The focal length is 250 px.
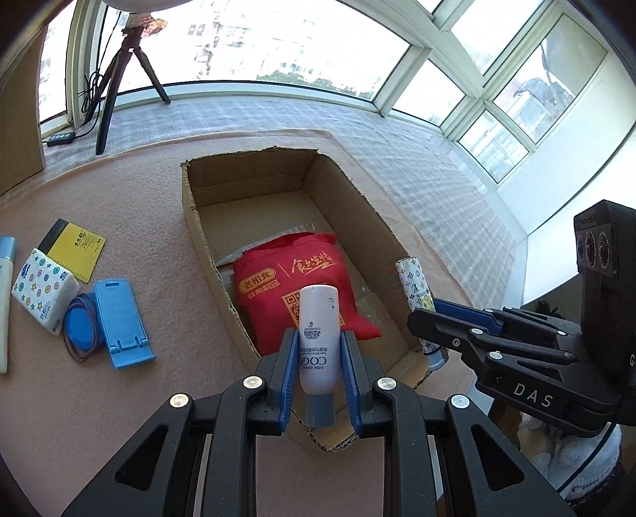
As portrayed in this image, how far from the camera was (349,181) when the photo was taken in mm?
259

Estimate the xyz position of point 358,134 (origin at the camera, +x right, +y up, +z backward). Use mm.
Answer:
(96, 333, -527)

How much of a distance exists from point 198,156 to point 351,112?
1.740ft

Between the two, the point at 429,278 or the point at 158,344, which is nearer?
the point at 158,344

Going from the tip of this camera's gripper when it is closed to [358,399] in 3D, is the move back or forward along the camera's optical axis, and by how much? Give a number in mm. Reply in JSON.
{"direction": "back", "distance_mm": 57}

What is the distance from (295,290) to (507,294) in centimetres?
55.0

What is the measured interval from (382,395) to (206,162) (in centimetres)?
22.6

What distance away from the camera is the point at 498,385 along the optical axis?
0.076 meters

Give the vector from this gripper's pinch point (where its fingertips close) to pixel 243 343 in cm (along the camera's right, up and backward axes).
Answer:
(-5.0, -1.3, -2.0)

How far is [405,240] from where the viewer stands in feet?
1.171

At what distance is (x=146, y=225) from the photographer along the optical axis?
20.1cm

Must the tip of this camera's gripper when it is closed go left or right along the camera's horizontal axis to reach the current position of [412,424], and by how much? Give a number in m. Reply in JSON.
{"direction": "right", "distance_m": 0.027}

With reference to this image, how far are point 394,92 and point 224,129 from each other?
2.146 ft

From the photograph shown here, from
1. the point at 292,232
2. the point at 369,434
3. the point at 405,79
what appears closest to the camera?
the point at 369,434

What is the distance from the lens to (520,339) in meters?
0.123

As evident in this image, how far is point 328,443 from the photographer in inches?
4.98

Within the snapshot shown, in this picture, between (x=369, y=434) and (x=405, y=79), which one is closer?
(x=369, y=434)

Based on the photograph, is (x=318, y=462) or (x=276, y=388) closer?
(x=276, y=388)

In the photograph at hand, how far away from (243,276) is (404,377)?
0.162 meters

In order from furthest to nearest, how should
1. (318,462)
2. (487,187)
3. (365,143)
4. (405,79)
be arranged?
(487,187), (405,79), (365,143), (318,462)

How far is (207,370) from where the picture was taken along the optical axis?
0.545 ft

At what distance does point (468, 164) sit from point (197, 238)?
134.9cm

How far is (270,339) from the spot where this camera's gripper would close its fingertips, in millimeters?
48

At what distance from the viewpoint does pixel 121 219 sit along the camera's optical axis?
0.189m

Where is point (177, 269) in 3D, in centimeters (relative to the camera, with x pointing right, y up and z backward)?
(-12.8, 0.1, -19.6)

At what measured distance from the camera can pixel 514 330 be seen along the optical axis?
0.128m

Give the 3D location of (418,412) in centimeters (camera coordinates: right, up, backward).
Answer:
(3.1, -4.4, -6.2)
